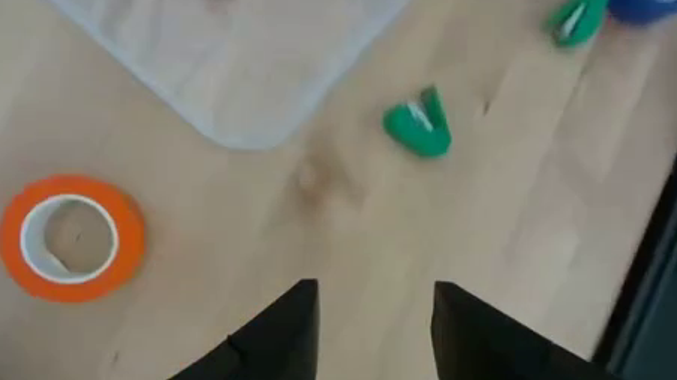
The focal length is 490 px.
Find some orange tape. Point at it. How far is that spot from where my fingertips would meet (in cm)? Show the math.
Where the fingertips would meet: at (372, 301), depth ≈ 11.0 cm
Orange tape: at (62, 187), depth ≈ 23.0 cm
Ahead = object depth - fingertip depth = 23.0 - 11.0 = 12.0 cm
Right of the fingertips ≈ -13.7 cm
Down from the fingertips ≈ -3.3 cm
Distance = √(ahead² + right² + down²) = √(12.0² + (-13.7)² + (-3.3)²) = 18.5 cm
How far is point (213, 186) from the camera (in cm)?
26.6
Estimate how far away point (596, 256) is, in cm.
32.6
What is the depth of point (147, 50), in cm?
25.7
